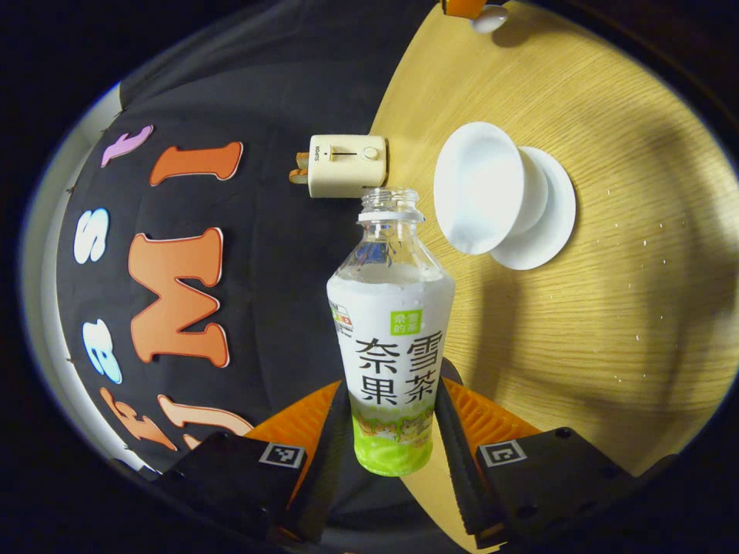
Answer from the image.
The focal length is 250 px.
Depth of pixel [599, 243] from the viewer? Give it in centimeters. Digits only.

9.3

Does pixel [454, 435] lie beyond 4 cm of the camera?

Yes

For pixel [315, 342] and pixel [347, 186], how much farther from the camera is the first? Give it in centimeters. Digits only.

9.0

In the actual world, pixel [454, 435] is how far from pixel [280, 317]? Give it in centimeters. Digits only.

54.8

